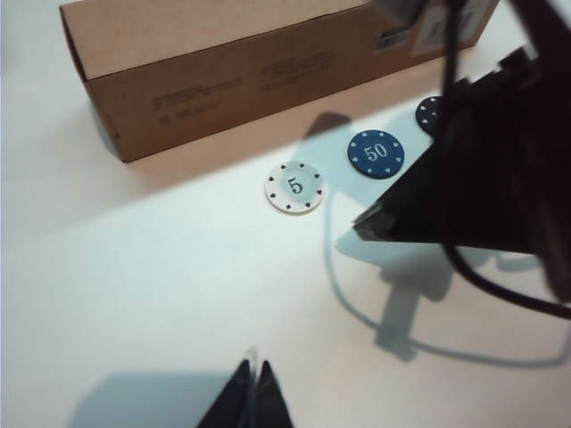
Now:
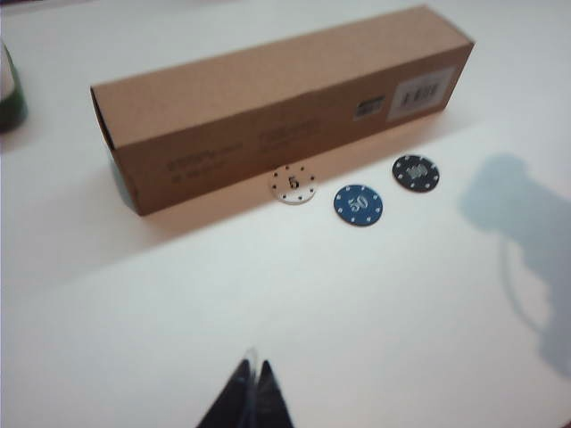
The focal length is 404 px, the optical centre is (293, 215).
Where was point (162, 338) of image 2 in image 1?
[152, 302]
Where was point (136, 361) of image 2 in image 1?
[122, 327]
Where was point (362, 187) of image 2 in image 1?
[381, 133]
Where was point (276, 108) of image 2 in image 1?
[282, 34]
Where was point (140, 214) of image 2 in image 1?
[124, 161]
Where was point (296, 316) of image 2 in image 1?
[303, 279]
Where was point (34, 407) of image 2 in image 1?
[8, 376]
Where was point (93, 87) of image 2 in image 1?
[62, 7]
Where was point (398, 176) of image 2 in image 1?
[422, 122]
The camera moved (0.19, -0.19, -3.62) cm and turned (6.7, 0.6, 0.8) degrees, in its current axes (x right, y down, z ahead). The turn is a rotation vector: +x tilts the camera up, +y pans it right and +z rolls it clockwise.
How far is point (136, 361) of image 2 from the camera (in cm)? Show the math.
Same point in image 1: (122, 327)
Lens distortion: small
With the camera's turn undone = (122, 327) rotated by (-6.7, -0.6, -0.8) degrees = (112, 383)
Disparity in x = 112 − 136 = -24 px
Pixels from centre = 112 − 293 = -181 px
Depth = (focal length × move right − pixels from centre × move ahead) ÷ disparity = (404 × 0.19 − (-181) × (-3.62)) ÷ (-24) = (76.76 − 655.22) ÷ (-24) = -578.46 ÷ (-24) = 24.1 cm
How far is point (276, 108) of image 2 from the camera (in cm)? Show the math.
Same point in image 1: (282, 34)
Lens distortion: small
With the camera's turn undone = (282, 34) rotated by (-6.7, -0.6, -0.8) degrees = (276, 88)
Disparity in y = 88 − 108 = -20 px
Pixels from centre = 88 − 215 = -127 px
Depth = (focal length × move down − pixels from centre × move ahead) ÷ disparity = (404 × (-0.19) − (-127) × (-3.62)) ÷ (-20) = (-76.76 − 459.74) ÷ (-20) = -536.5 ÷ (-20) = 26.8 cm
